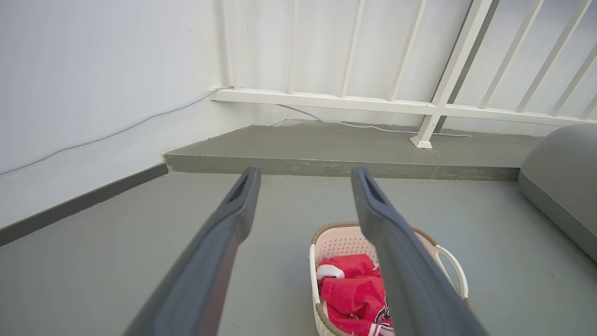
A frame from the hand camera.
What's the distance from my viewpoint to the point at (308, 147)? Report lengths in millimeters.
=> ~913 mm.
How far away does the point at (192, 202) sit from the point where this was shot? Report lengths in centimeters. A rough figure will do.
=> ~73 cm.
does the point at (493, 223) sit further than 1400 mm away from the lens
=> No.
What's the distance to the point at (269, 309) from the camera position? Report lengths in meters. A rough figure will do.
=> ~0.50 m.
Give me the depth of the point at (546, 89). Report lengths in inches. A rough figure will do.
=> ~37 in.
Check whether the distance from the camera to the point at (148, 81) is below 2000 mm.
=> Yes.
